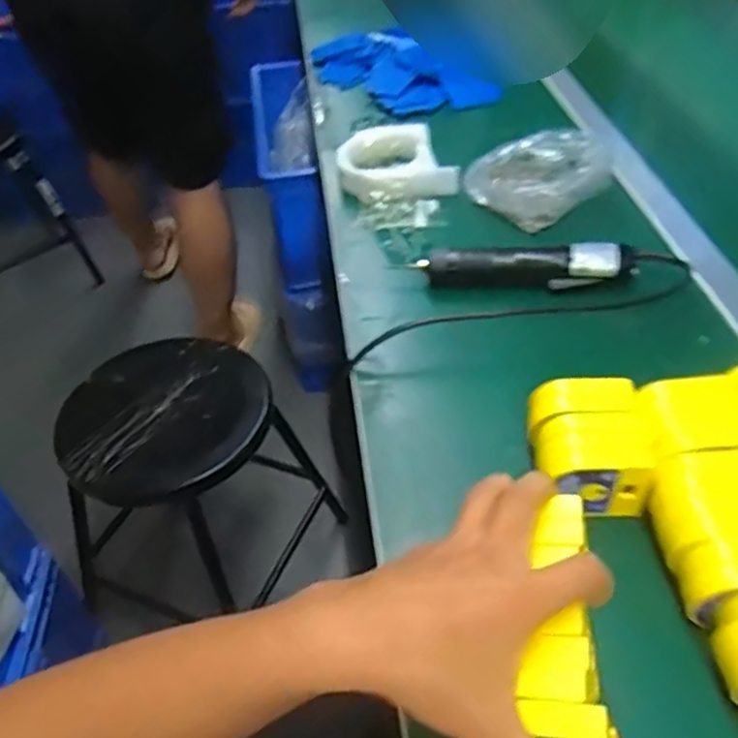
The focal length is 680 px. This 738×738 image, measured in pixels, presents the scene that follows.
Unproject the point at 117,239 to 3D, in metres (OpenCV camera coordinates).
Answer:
(-0.747, -0.384, 2.022)

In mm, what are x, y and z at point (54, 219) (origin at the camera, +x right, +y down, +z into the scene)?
(-792, -377, 1716)

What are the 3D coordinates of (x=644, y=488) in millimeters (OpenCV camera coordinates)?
(188, 81, 463)

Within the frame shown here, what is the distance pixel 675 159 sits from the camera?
162.2 cm

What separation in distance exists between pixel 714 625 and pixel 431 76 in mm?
845

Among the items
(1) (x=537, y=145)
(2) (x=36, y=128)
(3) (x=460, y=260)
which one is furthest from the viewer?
(2) (x=36, y=128)

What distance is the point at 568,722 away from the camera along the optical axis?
0.327 meters

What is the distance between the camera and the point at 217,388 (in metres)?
1.003

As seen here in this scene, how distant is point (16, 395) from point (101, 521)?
358 millimetres

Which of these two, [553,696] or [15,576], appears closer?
[553,696]

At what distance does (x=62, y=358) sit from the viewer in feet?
4.636

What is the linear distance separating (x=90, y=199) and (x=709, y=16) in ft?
5.189

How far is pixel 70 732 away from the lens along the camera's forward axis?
1.030 feet

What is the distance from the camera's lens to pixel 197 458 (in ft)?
3.023

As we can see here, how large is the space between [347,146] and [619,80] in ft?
3.334

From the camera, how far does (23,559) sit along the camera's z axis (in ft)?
3.036

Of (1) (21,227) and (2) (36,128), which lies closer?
(2) (36,128)

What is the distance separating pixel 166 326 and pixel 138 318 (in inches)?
4.19

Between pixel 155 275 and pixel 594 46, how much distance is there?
3.933 feet

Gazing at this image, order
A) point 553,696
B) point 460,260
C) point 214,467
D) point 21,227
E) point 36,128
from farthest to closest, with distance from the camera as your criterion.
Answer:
point 21,227 → point 36,128 → point 214,467 → point 460,260 → point 553,696

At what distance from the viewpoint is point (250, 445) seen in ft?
3.071

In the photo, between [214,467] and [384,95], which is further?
[384,95]

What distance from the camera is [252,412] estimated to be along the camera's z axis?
0.950 meters
